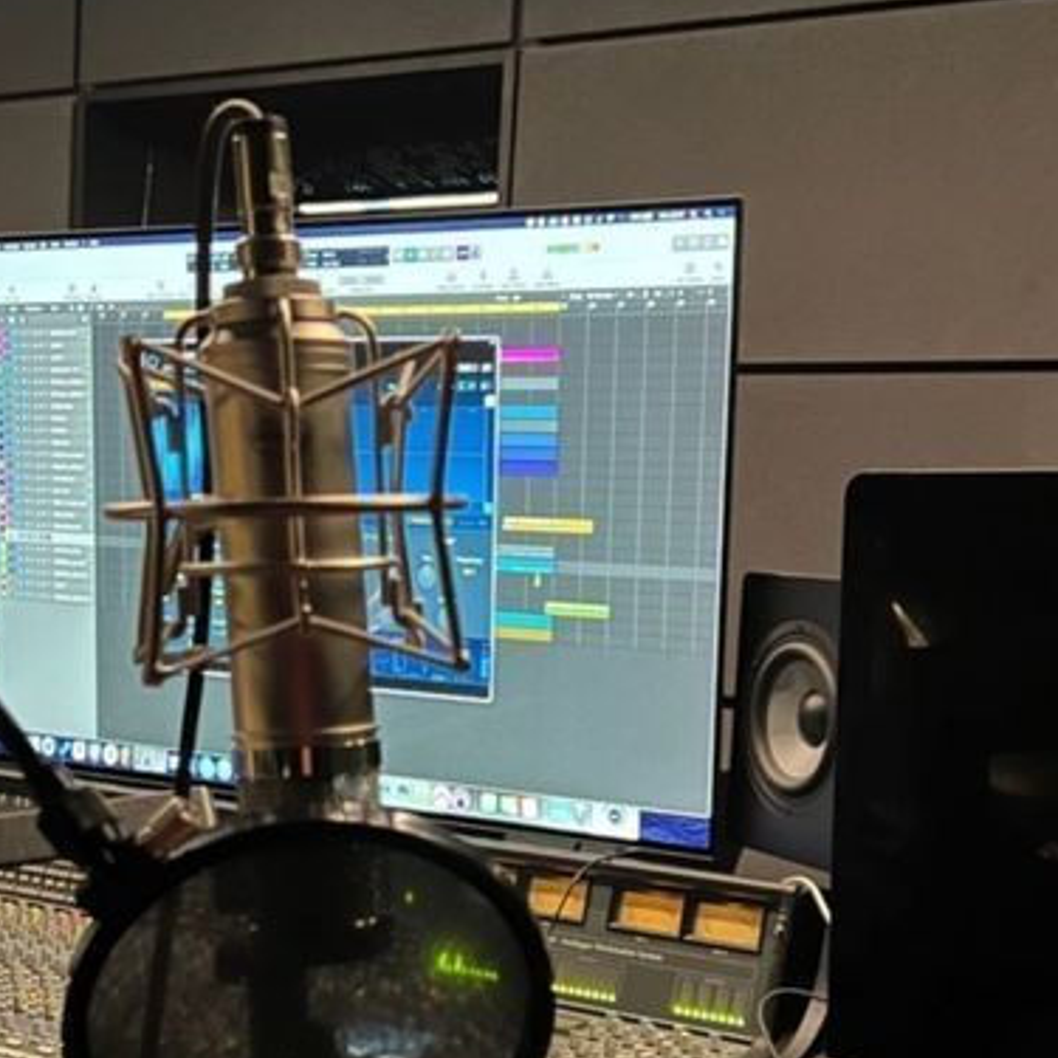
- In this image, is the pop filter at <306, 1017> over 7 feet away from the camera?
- nope
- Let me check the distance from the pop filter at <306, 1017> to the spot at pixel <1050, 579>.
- 1.9 feet
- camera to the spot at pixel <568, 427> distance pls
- 5.9 feet
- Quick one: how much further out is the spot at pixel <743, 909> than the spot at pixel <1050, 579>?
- 1.3 feet
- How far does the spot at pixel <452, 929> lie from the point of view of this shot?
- 3.2 feet
